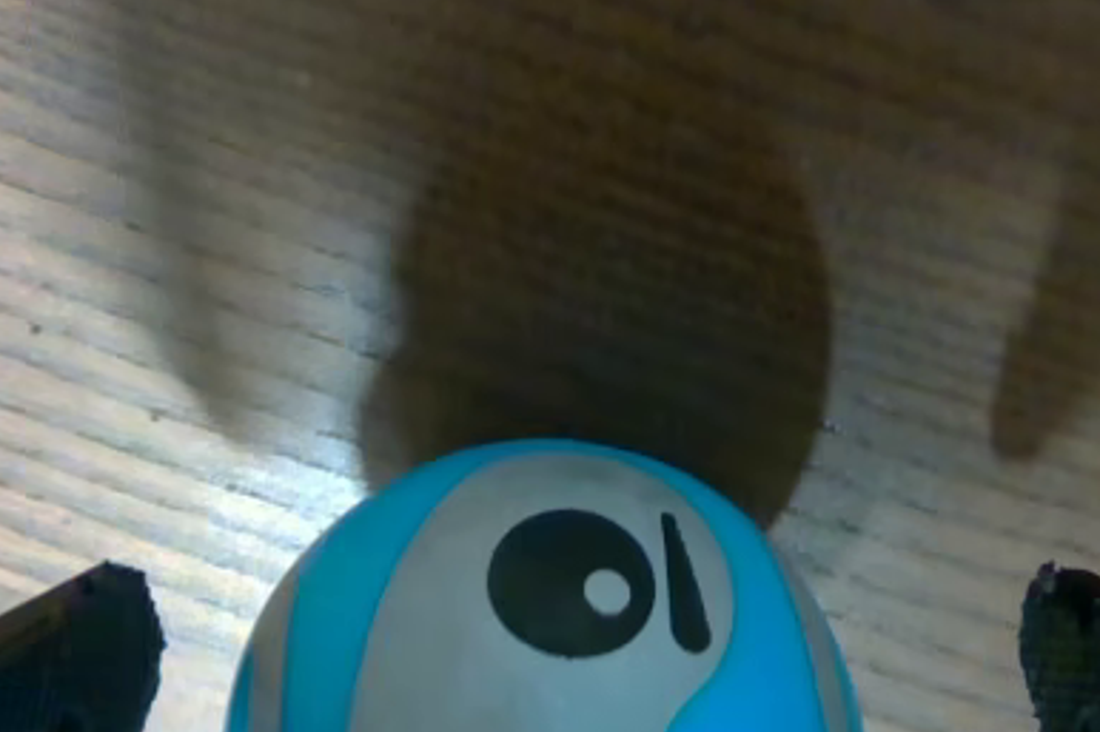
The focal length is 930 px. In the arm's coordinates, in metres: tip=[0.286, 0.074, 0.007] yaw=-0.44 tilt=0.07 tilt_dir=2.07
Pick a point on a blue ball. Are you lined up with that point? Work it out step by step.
Blue ball: pixel (545, 636)
Going straight down, the gripper lands at: (582, 499)
Offset right in the picture ≈ -0.002 m
Offset up in the picture ≈ 0.013 m (measured in the arm's xy plane; from this camera angle, the point appears below the landing spot)
Picture right, in the arm's axes = (cos(yaw), sin(yaw)) = (cos(-0.44), sin(-0.44)) = (0.905, -0.426)
Picture up, in the arm's axes = (-sin(yaw), cos(yaw)) = (0.426, 0.905)
Move = offset right × picture right + offset up × picture up = -0.002 × (0.905, -0.426) + 0.013 × (0.426, 0.905) = (0.004, 0.013) m
New position = tip + move = (0.286, 0.074) + (0.004, 0.013) = (0.290, 0.087) m
Distance to move = √(0.004² + 0.013²) = 0.014 m
Lined up (within 0.02 m)? 0.014 < 0.02, so yes
